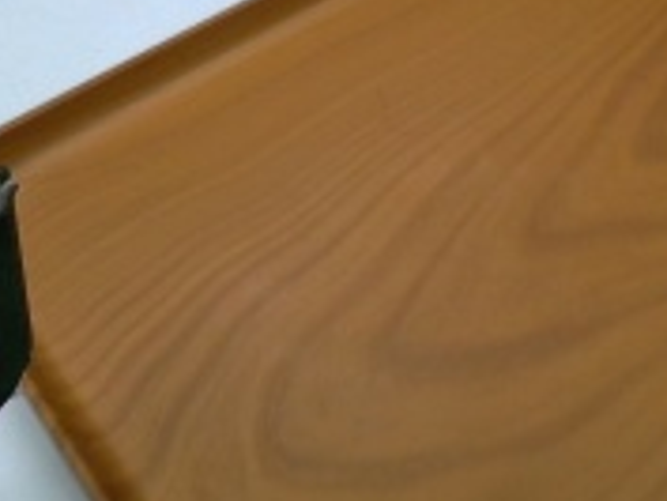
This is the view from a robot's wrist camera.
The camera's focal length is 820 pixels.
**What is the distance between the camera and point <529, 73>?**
About 26.4 cm

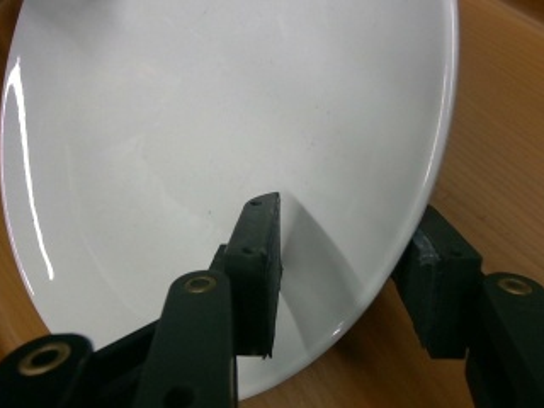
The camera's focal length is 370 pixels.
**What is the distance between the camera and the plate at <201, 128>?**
About 12.1 cm

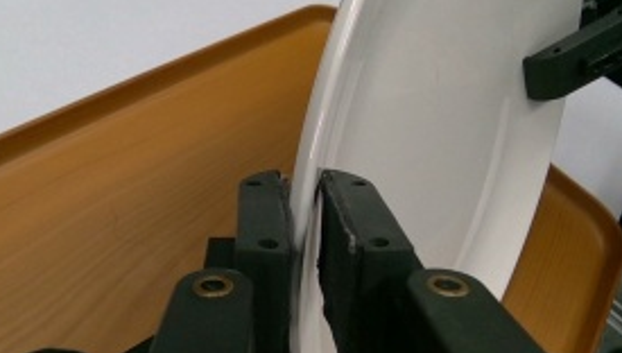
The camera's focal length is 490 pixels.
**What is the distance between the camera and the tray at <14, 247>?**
About 18.9 cm

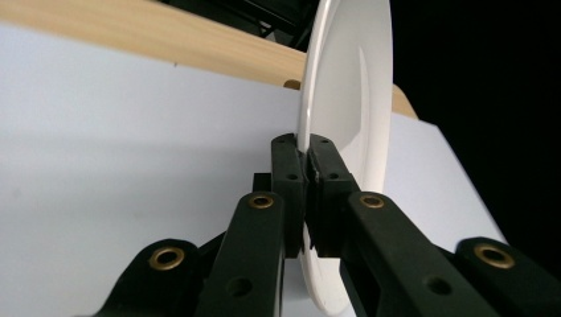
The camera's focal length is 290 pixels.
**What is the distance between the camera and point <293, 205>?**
About 8.4 cm

